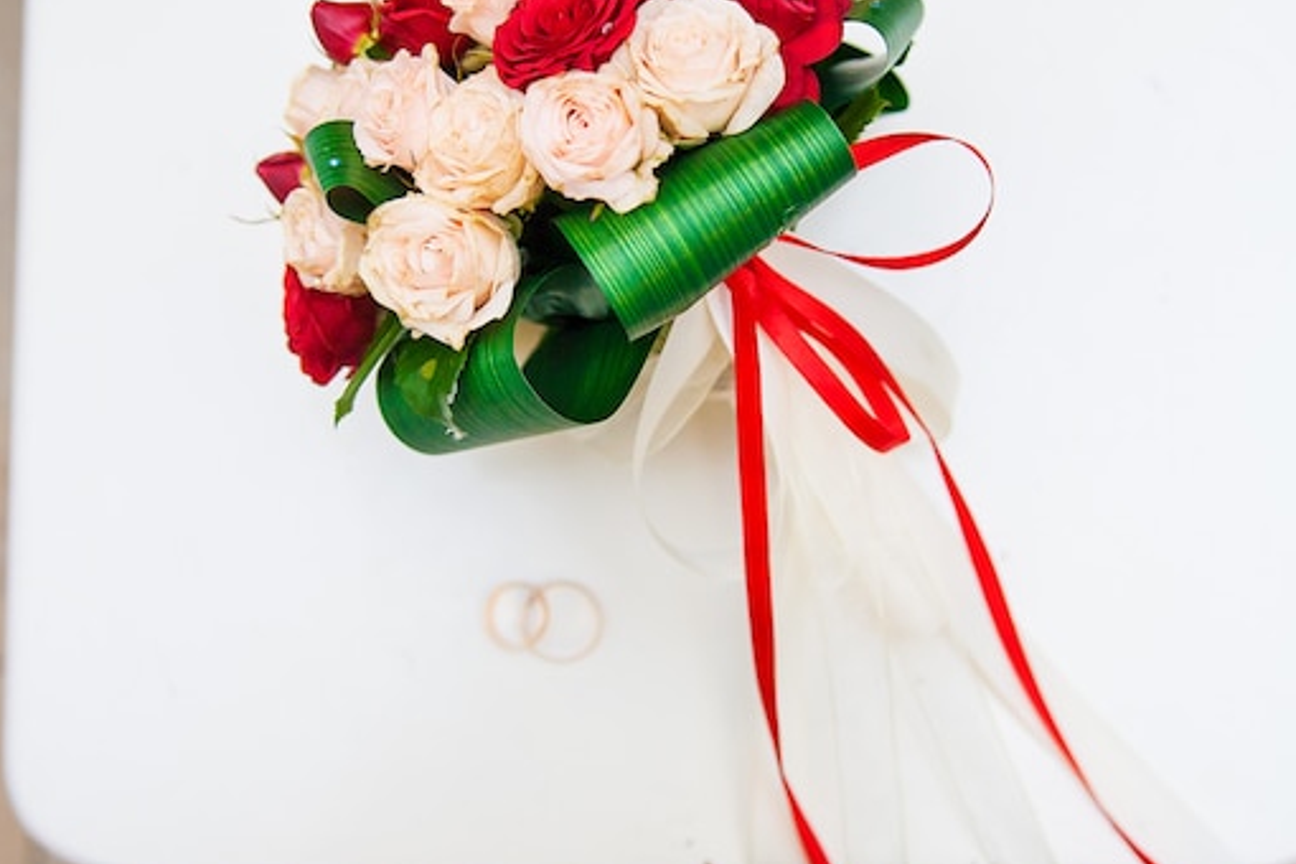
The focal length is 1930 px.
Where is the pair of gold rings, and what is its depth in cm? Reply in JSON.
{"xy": [545, 618], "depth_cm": 59.1}
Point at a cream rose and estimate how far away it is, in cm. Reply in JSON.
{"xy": [702, 64], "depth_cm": 47.1}
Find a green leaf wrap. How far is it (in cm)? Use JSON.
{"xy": [710, 214], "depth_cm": 48.6}
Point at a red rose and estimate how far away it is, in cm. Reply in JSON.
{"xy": [570, 16], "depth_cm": 47.4}
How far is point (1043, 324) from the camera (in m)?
0.600
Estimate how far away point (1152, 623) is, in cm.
59.1
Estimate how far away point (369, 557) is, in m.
0.599
